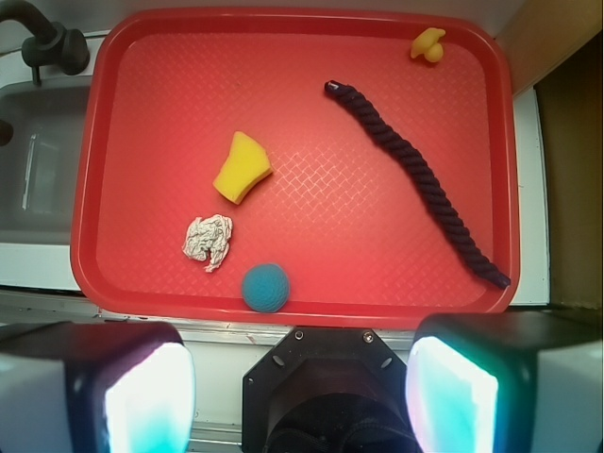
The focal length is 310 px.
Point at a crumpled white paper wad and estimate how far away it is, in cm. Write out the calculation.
Position in the image: (208, 241)
Edges: (202, 261), (214, 215)
Size in pixels = sqrt((214 - 202)^2 + (261 - 215)^2) = 48 px
Actual size: about 4.4 cm
Depth = focal length * actual size / size in pixels = 310 * 4.4 / 48 = 28.4 cm
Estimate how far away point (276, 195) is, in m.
0.299
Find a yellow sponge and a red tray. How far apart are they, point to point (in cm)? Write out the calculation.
Yellow sponge: pixel (242, 168), depth: about 27.3 cm
Red tray: pixel (151, 113), depth: about 31.4 cm
Difference across the image: about 12.0 cm
Depth difference = 31.4 - 27.3 = 4.1 cm
Distance = sqrt(difference across the image^2 + depth difference^2) = sqrt(12.0^2 + 4.1^2) = 12.7 cm
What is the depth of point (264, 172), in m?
0.275
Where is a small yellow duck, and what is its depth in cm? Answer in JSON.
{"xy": [427, 44], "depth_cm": 28.6}
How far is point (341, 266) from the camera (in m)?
0.290
